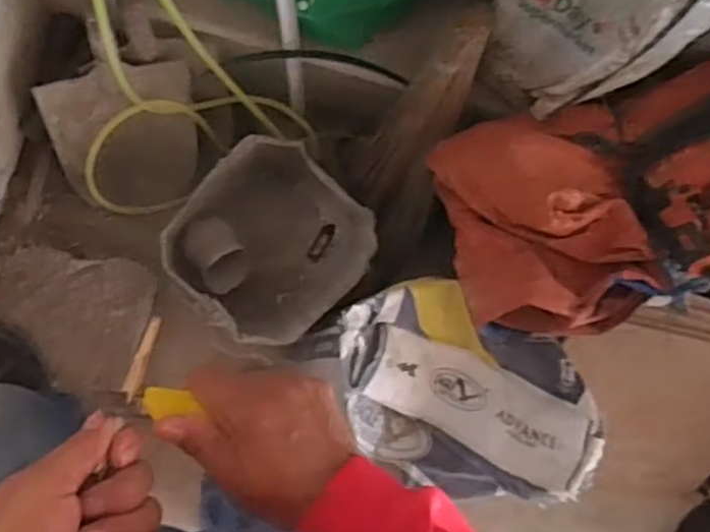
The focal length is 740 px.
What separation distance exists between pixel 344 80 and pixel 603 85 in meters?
0.475

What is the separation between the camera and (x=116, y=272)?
50.48 inches

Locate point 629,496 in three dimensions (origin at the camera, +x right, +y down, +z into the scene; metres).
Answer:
(0.535, 0.457, 1.513)

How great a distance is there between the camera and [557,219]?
0.962 meters

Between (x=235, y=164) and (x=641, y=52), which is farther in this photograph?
(x=235, y=164)

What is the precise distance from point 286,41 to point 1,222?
620mm

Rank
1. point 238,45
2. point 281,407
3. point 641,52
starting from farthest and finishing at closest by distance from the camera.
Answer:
point 238,45 → point 641,52 → point 281,407

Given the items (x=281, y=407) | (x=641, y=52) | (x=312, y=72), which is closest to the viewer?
(x=281, y=407)

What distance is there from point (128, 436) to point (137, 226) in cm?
97.9

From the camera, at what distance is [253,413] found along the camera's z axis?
42.7cm

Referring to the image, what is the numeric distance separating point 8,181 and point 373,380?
0.765 meters

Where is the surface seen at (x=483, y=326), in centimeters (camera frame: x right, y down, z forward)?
(17.1, 8.2, 102.4)

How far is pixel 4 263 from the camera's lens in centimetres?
124.6

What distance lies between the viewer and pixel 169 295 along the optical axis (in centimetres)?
132.7

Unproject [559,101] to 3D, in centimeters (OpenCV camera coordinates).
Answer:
(28.3, -23.2, 106.5)

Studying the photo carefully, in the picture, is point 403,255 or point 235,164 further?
point 403,255

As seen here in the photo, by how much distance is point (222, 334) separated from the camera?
1119 millimetres

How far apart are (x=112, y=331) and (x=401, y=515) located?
0.968 metres

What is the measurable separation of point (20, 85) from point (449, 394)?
2.907 ft

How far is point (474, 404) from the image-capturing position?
1057 mm

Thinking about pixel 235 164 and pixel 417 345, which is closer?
pixel 417 345

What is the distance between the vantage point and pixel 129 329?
1.275 meters

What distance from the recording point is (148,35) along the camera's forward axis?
44.87 inches
